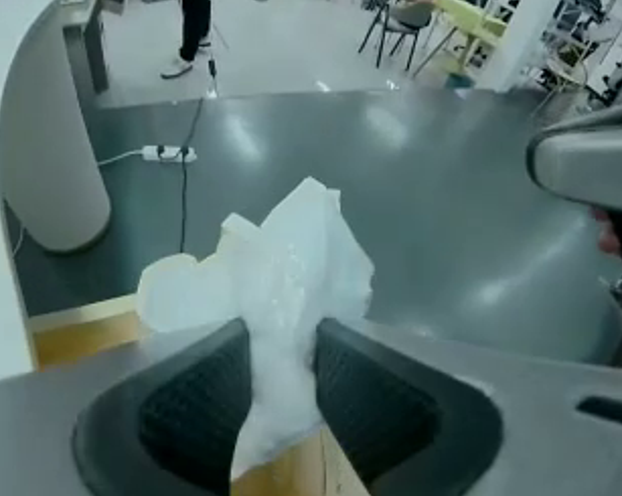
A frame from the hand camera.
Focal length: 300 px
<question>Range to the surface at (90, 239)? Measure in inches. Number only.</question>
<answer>31.9</answer>
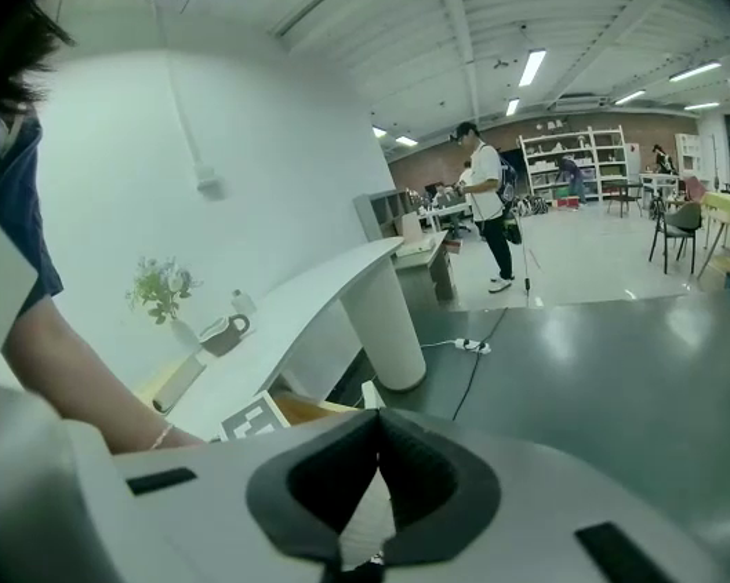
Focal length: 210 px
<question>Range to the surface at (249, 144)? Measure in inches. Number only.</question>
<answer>34.4</answer>
